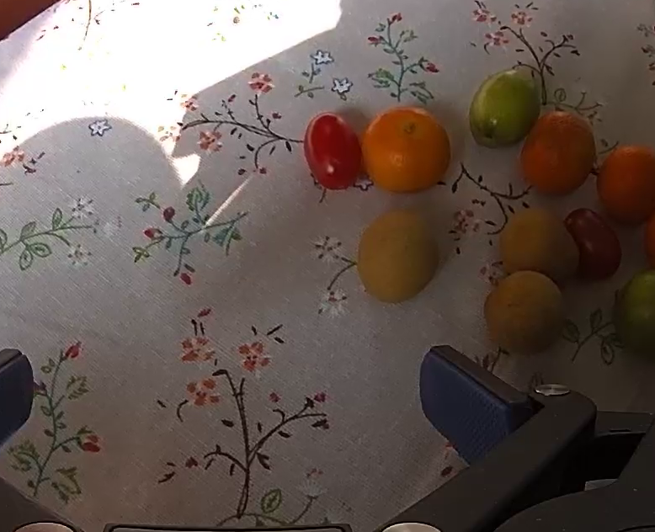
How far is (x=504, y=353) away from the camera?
206 mm

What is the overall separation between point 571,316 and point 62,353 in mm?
178

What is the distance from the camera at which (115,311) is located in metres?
0.211

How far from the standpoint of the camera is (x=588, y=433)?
9.2cm

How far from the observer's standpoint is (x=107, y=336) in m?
0.207

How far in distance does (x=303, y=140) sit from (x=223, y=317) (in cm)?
8.0

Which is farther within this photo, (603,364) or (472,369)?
(603,364)

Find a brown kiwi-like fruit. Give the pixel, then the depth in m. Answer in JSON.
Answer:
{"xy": [396, 255], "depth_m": 0.202}

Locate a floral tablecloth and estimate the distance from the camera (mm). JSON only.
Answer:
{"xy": [77, 143], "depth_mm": 244}

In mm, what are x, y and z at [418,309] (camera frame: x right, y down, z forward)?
(31, 15, 214)

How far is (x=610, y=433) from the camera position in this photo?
0.092 metres

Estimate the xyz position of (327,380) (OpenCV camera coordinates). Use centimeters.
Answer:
(0.0, 3.7, 20.2)

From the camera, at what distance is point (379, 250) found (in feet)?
0.669

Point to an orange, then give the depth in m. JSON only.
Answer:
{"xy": [404, 148], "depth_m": 0.218}

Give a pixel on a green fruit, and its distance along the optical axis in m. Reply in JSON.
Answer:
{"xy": [505, 107], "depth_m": 0.228}

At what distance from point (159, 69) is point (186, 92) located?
2.0cm

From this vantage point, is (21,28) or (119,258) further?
(21,28)

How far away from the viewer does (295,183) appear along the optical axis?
0.237 m

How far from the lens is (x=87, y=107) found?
25.3 cm

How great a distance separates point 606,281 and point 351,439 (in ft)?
0.356

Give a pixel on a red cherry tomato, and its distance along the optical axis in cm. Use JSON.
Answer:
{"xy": [332, 151], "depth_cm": 22.5}

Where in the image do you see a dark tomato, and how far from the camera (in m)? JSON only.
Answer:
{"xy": [593, 242], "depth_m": 0.210}

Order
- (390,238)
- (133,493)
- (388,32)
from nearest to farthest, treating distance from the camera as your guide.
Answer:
(133,493) < (390,238) < (388,32)
